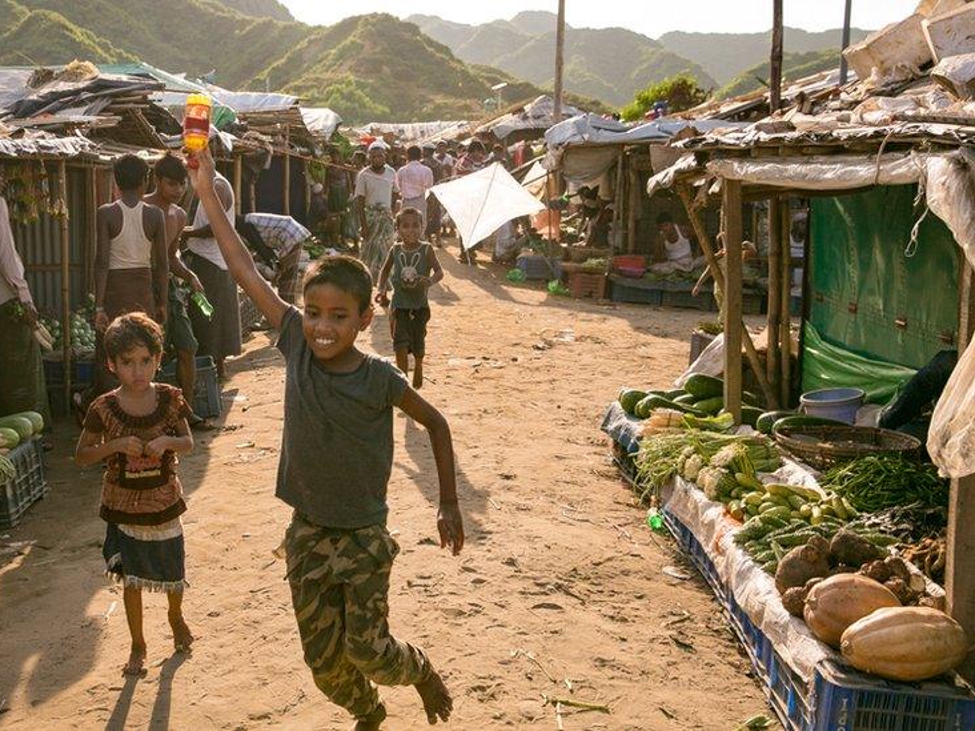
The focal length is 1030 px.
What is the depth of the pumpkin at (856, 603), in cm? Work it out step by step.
Edges: (811, 633), (883, 585)
Actual size ~ 32.9 cm
Apparent size = sqrt((883 - 811)**2 + (633 - 585)**2) = 87 px
Distance from the camera = focal length * actual size / apparent size = 1030 * 32.9 / 87 = 389.5 cm
